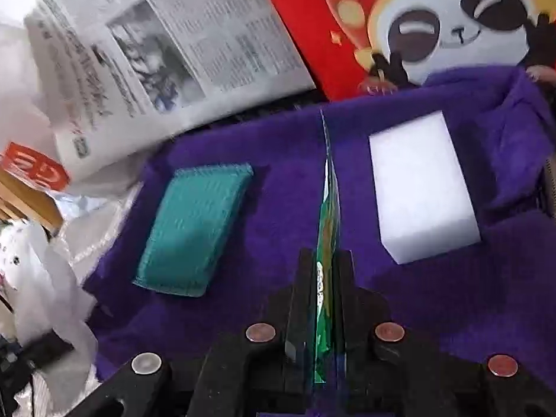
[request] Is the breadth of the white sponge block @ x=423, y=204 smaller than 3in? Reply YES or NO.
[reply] YES
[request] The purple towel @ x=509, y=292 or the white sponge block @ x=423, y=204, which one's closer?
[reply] purple towel
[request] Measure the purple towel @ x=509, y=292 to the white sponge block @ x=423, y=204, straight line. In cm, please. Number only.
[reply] 6.5
